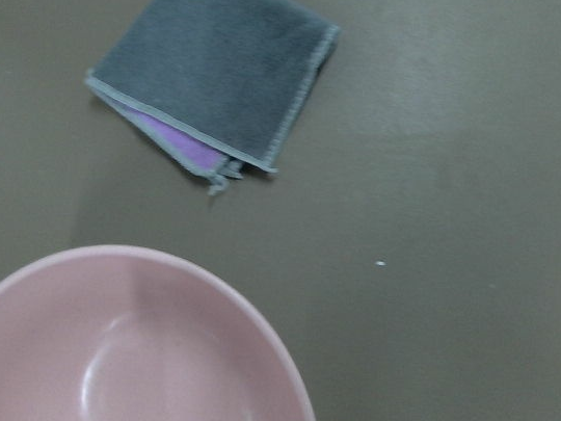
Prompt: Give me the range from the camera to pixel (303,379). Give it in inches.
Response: 10.6 inches.

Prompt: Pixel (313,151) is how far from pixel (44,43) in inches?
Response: 8.1 inches.

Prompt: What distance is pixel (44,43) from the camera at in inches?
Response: 13.0 inches.

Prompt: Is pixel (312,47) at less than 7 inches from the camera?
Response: No.

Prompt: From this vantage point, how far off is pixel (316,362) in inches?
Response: 10.7 inches.

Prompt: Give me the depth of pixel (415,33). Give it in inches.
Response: 12.2 inches.

